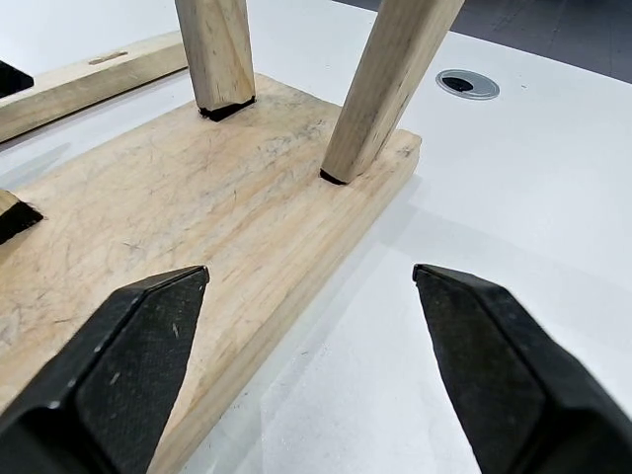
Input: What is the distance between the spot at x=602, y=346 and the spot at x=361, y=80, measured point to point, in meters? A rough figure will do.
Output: 0.17 metres
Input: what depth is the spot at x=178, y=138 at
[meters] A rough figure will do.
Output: 0.19 metres
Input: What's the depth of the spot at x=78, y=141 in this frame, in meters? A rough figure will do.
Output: 0.21 metres
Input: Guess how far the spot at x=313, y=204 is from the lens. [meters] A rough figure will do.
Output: 0.16 metres
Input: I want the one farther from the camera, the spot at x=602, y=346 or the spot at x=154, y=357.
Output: the spot at x=602, y=346
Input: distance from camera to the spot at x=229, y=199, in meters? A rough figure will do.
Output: 0.16 metres
